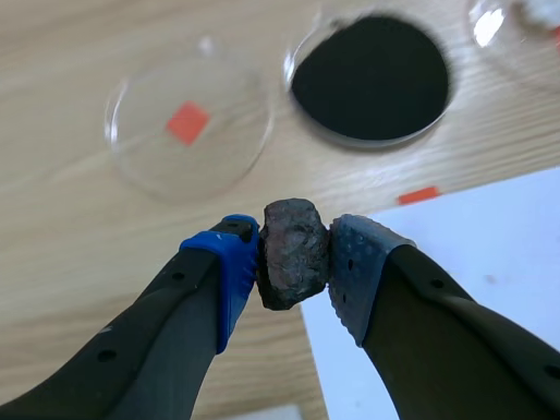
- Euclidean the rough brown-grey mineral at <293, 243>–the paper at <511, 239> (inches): 5.1
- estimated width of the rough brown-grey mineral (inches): 0.8
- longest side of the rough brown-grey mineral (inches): 1.3
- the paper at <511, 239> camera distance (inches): 7.8
